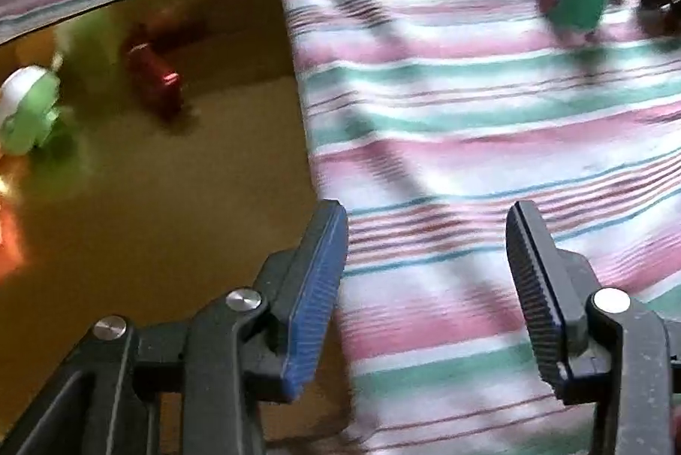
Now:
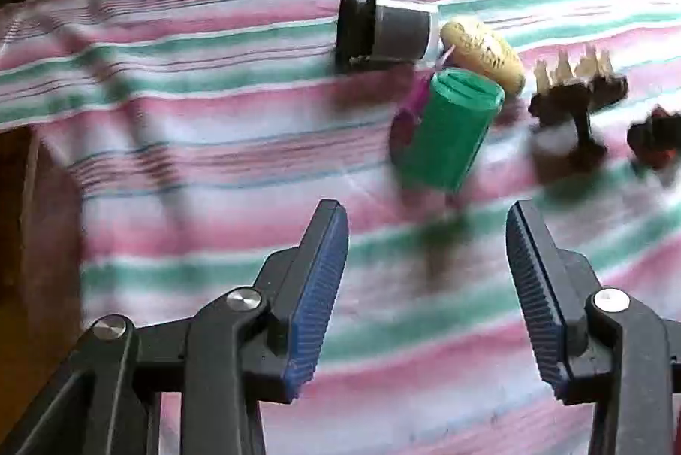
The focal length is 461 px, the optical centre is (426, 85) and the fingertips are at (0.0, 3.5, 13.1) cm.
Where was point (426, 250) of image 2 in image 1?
[580, 62]
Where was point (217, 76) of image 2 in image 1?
out of view
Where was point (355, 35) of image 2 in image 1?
out of view
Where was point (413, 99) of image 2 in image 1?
out of view
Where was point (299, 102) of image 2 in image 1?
out of view
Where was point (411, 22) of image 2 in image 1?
out of view
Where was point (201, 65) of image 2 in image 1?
out of view
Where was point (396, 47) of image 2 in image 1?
out of view
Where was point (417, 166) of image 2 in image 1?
[565, 13]
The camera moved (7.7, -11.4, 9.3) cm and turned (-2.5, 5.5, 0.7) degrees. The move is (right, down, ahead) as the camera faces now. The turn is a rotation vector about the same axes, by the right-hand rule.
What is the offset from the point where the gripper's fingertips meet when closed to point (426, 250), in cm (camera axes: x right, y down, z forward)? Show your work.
Match in image 1: (580, 62)
Lens distortion: small
Corrected for the turn = (580, 62) rotated by (2.5, -5.5, -0.7) degrees = (532, 41)
Disparity in y = 41 - 250 = -209 px
Pixels from centre = 41 - 85 = -44 px
Depth = (focal length * move down - pixels from centre * move ahead) / disparity = (461 * (-11.4) - (-44) * 9.3) / (-209) = (-5255.4 - (-409.2)) / (-209) = -4846.2 / (-209) = 23.2 cm
Right of the camera: about 0.0 cm
Down from the camera: about 8.7 cm
From the fingertips = (right, down, depth) - fingertips = (0.0, 8.7, 23.2) - (0.0, 3.5, 13.1) = (0.0, 5.2, 10.1) cm
Would closing now pinch that exact spot? no
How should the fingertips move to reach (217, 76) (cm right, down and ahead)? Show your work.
Match in image 1: out of view, so can't triangulate
Depth by eye: about 29.0 cm
Right of the camera: about -14.2 cm
Down from the camera: about -0.6 cm
From the fingertips = (right, down, depth) - fingertips = (-14.2, -0.6, 29.0) - (0.0, 3.5, 13.1) = (-14.2, -4.1, 15.9) cm
Would closing now pinch that exact spot? no
